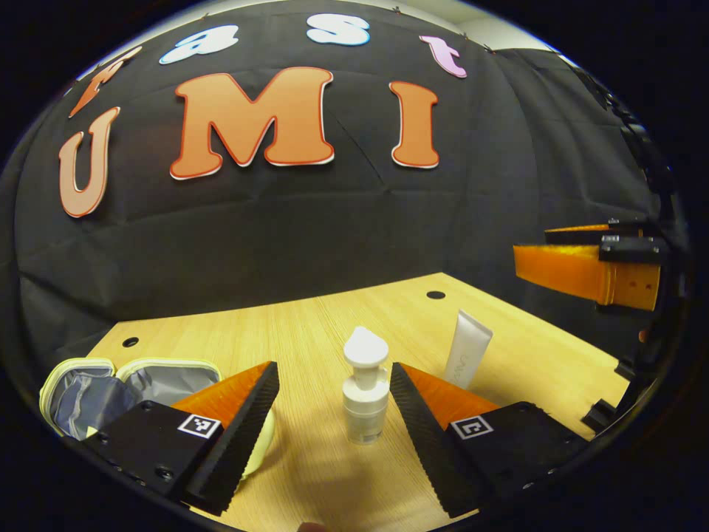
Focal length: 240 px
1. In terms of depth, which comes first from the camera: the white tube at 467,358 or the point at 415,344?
The white tube at 467,358
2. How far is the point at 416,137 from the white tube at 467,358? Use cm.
Roughly 66.0 centimetres
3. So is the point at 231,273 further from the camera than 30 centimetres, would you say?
Yep
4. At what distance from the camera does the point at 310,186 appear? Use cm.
Roughly 54.1 centimetres
